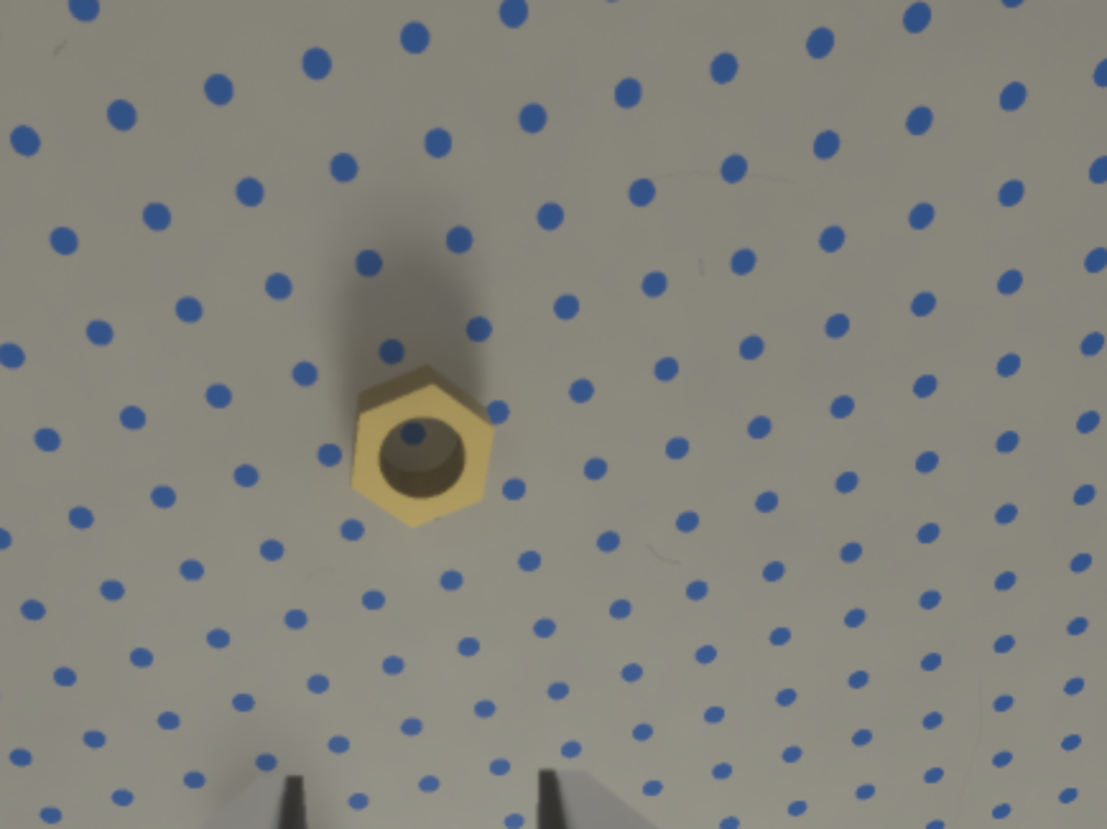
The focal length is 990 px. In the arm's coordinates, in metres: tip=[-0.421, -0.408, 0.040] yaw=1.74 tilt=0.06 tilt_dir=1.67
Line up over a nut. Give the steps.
Nut: pixel (429, 485)
Where the gripper would land: (385, 483)
Error right in the image ≈ 0.011 m
Error up in the image ≈ -0.004 m
Image right, in the arm's axes = (cos(yaw), sin(yaw)) = (cos(1.74), sin(1.74)) = (-0.168, 0.986)
Image up, in the arm's axes = (-sin(yaw), cos(yaw)) = (-0.986, -0.168)
Move = error right × image right + error up × image up = 0.011 × (-0.168, 0.986) + (-0.004) × (-0.986, -0.168) = (0.002, 0.012) m
Goal = tip + move = (-0.421, -0.408) + (0.002, 0.012) = (-0.419, -0.396) m
Length of the move = √(0.002² + 0.012²) = 0.012 m
Lined up already (within 0.02 m)? 0.012 < 0.02, so yes
